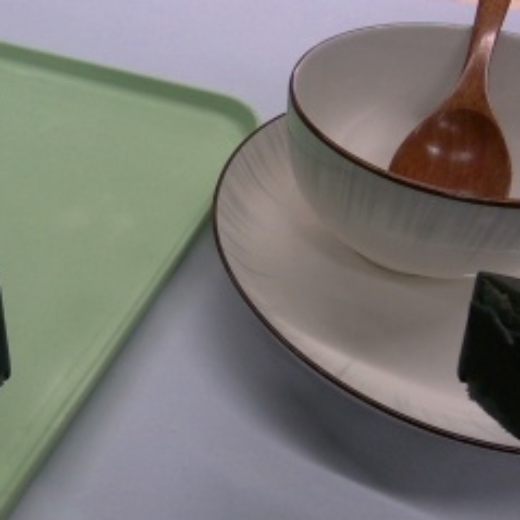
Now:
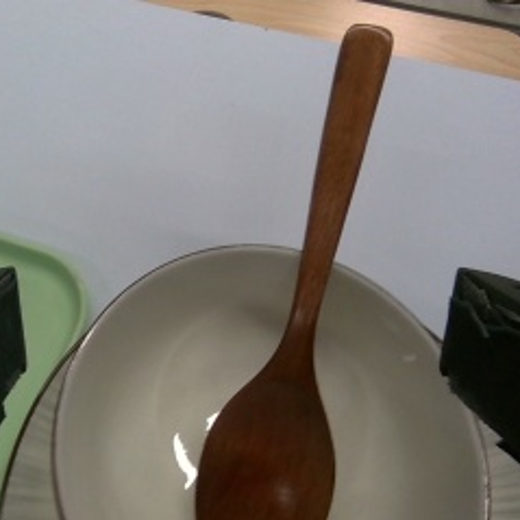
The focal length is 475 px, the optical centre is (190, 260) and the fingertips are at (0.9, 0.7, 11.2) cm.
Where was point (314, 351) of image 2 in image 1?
[485, 83]
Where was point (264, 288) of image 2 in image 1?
[432, 66]
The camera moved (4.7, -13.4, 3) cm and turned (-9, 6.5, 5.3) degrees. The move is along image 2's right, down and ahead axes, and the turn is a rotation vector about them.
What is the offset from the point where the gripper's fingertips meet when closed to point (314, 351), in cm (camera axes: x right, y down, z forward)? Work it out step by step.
Same point in image 1: (485, 83)
Lens distortion: small
Corrected for the turn = (485, 83) rotated by (9, -6.5, -5.3) degrees = (413, -19)
Disparity in y = -19 − 351 = -370 px
Pixels from centre = -19 − 260 = -279 px
Depth = (focal length × move down − pixels from centre × move ahead) ÷ disparity = (475 × (-13.4) − (-279) × 3) ÷ (-370) = (-6365 − (-837)) ÷ (-370) = -5528 ÷ (-370) = 14.9 cm
Right of the camera = (x − centre x) × depth ÷ focal length = (314 − 190) × 14.9 ÷ 475 = 3.9 cm
Down from the camera = (y − centre y) × depth ÷ focal length = (351 − 260) × 14.9 ÷ 475 = 2.9 cm
From the fingertips = (right, down, depth) − fingertips = (3.9, 2.9, 14.9) − (0.9, 0.7, 11.2) = (3.0, 2.2, 3.7) cm
Between the fingers? no
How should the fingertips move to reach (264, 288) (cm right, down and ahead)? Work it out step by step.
Same point in image 1: (432, 66)
Lens distortion: small
Corrected for the turn = (432, 66) rotated by (9, -6.5, -5.3) degrees = (362, -36)
Disparity in y = -36 − 288 = -324 px
Pixels from centre = -36 − 260 = -296 px
Depth = (focal length × move down − pixels from centre × move ahead) ÷ disparity = (475 × (-13.4) − (-296) × 3) ÷ (-324) = (-6365 − (-888)) ÷ (-324) = -5477 ÷ (-324) = 16.9 cm
Right of the camera = (x − centre x) × depth ÷ focal length = (264 − 190) × 16.9 ÷ 475 = 2.6 cm
Down from the camera = (y − centre y) × depth ÷ focal length = (288 − 260) × 16.9 ÷ 475 = 1.0 cm
From the fingertips = (right, down, depth) − fingertips = (2.6, 1.0, 16.9) − (0.9, 0.7, 11.2) = (1.7, 0.3, 5.7) cm
Between the fingers? no
